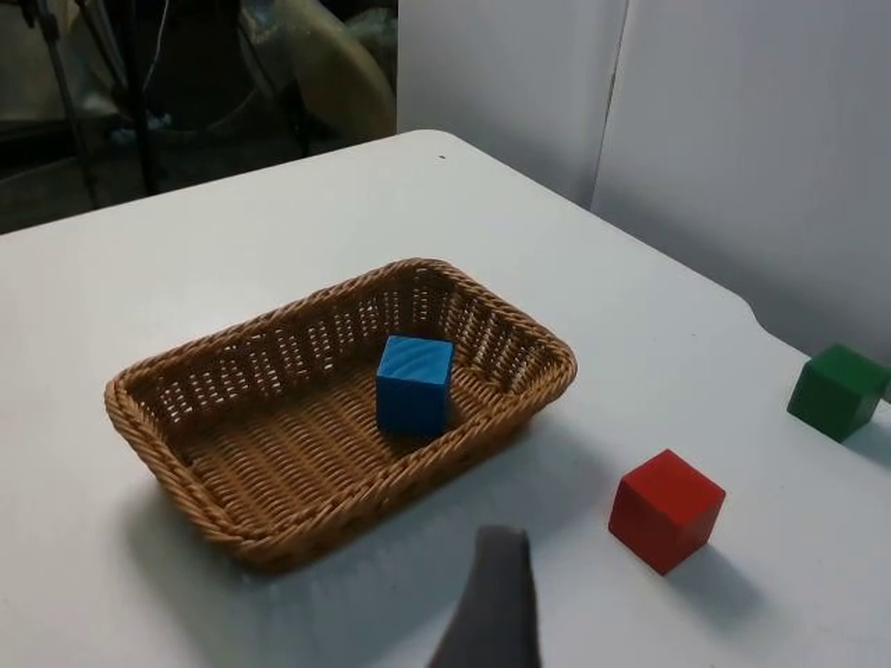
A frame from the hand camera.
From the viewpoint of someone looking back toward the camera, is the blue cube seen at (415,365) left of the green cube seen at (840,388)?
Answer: No
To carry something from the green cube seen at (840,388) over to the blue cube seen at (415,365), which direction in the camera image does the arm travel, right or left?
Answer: Left
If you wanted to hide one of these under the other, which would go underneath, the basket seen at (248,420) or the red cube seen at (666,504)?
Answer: The red cube
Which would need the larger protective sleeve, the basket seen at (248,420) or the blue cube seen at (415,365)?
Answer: The basket
